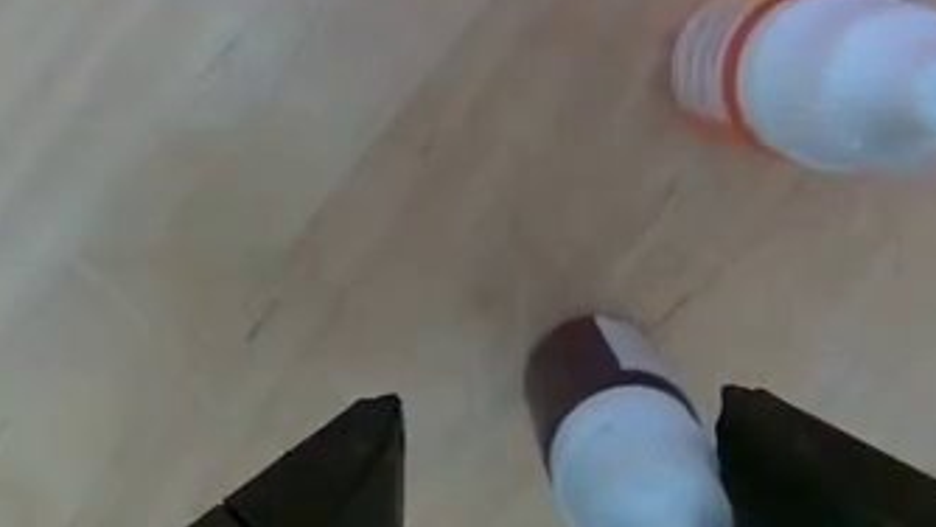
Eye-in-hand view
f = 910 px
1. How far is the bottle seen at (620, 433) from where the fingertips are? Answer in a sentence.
The bottle seen at (620, 433) is located 17 mm from the end effector's fingertips.
